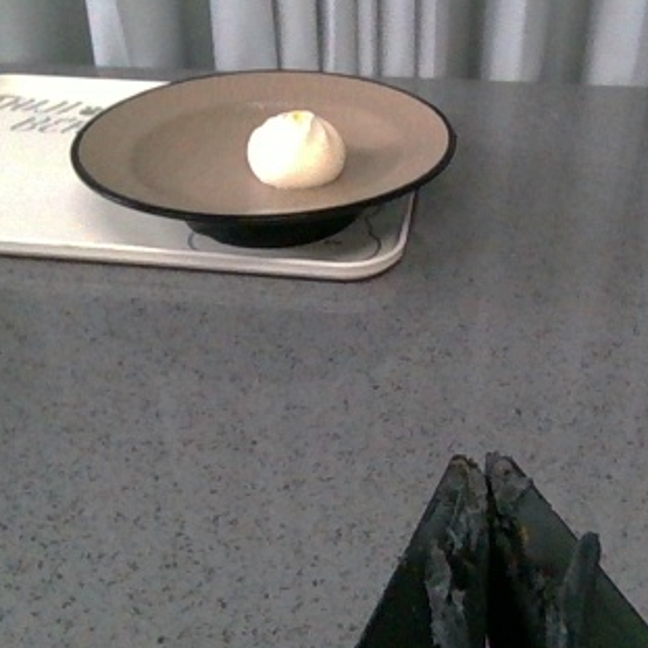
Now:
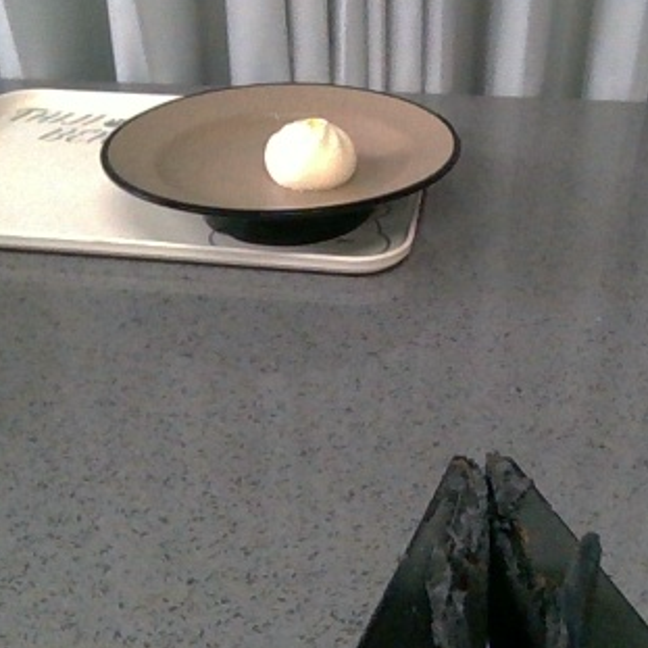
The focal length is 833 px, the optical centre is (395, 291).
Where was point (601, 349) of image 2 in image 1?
[606, 364]
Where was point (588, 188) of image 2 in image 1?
[590, 183]
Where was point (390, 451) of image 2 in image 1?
[380, 483]
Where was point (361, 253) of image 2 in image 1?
[350, 257]
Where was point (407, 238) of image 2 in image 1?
[399, 241]
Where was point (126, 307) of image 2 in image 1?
[97, 318]
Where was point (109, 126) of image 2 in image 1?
[85, 114]
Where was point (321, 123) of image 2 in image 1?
[308, 117]
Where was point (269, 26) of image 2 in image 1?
[254, 8]
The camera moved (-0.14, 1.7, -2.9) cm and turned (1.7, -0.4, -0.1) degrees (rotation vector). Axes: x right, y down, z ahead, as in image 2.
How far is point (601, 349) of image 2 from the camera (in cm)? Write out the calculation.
Match in image 1: (606, 364)
Lens distortion: small
With the camera's turn undone = (606, 364) rotated by (-1.7, 0.4, 0.1) degrees = (613, 390)
Parallax in y = 390 - 349 = 41 px
Pixels from centre = 390 - 291 = 99 px
Depth = (focal length · move down - pixels from centre · move ahead) / parallax = (833 · 1.7 - 99 · (-2.9)) / 41 = (1416.1 - (-287.1)) / 41 = 1703.2 / 41 = 41.5 cm
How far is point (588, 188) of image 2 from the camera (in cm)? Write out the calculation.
Match in image 1: (590, 183)
Lens distortion: small
With the camera's turn undone = (590, 183) rotated by (-1.7, 0.4, 0.1) degrees = (596, 208)
Parallax in y = 208 - 188 = 20 px
Pixels from centre = 208 - 291 = -83 px
Depth = (focal length · move down - pixels from centre · move ahead) / parallax = (833 · 1.7 - (-83) · (-2.9)) / 20 = (1416.1 - 240.7) / 20 = 1175.4 / 20 = 58.8 cm
